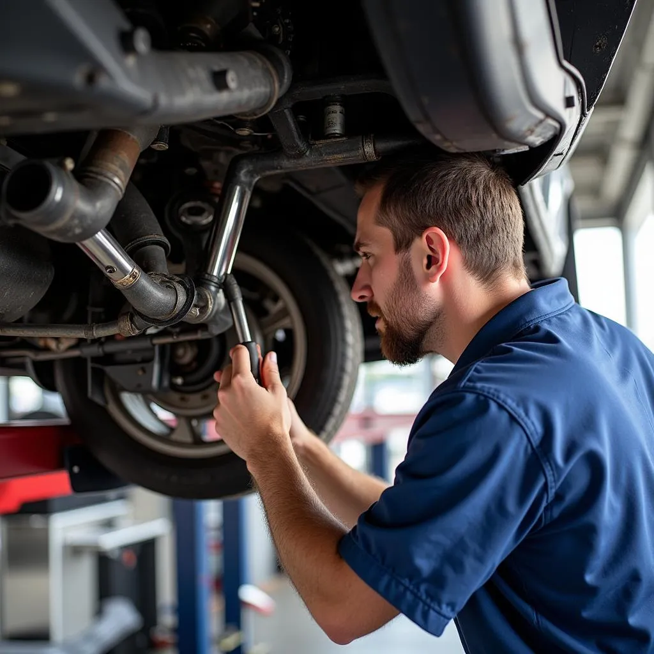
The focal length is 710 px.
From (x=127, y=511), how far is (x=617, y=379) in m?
3.23

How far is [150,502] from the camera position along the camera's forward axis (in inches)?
165

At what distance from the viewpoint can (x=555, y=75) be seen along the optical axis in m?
0.70

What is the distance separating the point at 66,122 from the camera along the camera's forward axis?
0.53 meters

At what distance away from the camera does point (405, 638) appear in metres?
3.75

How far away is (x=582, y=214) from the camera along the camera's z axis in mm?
8602

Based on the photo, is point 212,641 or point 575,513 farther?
point 212,641

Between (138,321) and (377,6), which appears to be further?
(138,321)

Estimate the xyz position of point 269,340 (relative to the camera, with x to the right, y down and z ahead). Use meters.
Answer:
(-0.11, 0.03, 1.37)

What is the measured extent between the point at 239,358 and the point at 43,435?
1.88 ft

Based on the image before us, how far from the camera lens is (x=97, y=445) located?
4.61ft

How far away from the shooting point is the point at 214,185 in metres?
1.22

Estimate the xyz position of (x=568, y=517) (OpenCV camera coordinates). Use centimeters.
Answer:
(26, 20, 75)

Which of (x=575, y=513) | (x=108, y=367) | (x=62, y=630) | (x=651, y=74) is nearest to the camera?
(x=575, y=513)

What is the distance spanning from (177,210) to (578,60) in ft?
2.22

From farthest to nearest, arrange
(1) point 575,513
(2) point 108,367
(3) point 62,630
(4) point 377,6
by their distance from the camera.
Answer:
(3) point 62,630 → (2) point 108,367 → (1) point 575,513 → (4) point 377,6

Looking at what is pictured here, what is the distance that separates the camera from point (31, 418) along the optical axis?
10.5ft

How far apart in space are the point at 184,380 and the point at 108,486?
1.08 ft

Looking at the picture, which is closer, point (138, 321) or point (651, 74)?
point (138, 321)

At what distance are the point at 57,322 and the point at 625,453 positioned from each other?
37.2 inches

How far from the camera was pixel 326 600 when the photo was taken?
2.53 feet

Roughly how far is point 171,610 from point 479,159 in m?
3.70

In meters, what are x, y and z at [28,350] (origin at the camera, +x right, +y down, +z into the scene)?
(-0.54, 0.04, 1.28)
